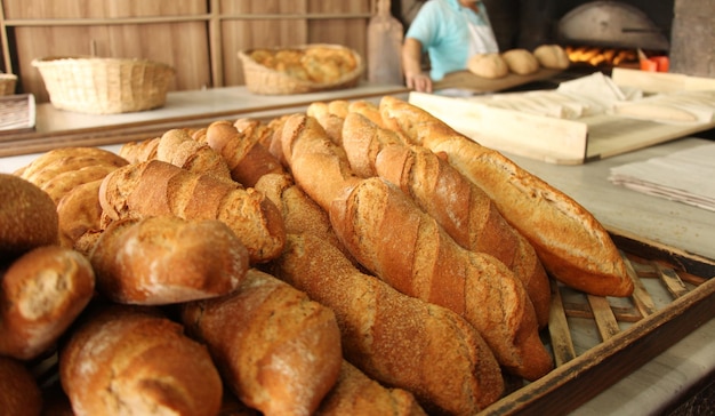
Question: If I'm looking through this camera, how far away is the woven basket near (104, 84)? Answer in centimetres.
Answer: 299.7 cm

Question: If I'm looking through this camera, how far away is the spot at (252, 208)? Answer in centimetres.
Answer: 175.8 cm

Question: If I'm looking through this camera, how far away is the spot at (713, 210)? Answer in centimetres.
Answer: 220.9 cm

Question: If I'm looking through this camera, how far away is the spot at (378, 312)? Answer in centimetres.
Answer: 172.0 cm

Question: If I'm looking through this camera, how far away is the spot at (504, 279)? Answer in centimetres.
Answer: 180.8 cm

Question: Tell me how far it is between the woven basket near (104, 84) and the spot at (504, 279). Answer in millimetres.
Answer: 1730 mm

